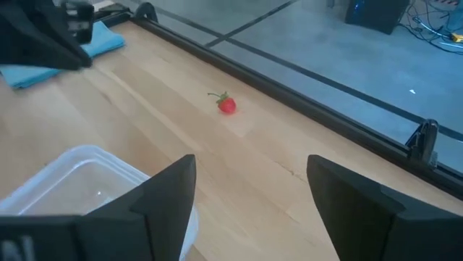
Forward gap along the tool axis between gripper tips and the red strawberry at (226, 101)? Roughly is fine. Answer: Still 0.29 meters.
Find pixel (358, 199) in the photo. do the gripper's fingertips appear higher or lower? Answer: In the photo, the gripper's fingertips appear higher than pixel (358, 199).
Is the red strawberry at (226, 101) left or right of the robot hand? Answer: It's left for the red strawberry at (226, 101).
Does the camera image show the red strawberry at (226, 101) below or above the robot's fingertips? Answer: The red strawberry at (226, 101) appears above the robot's fingertips in the camera image.
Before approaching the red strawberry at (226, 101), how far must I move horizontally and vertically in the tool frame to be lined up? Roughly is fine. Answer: The gripper should go 0.02 meters to the left and 0.04 meters down.
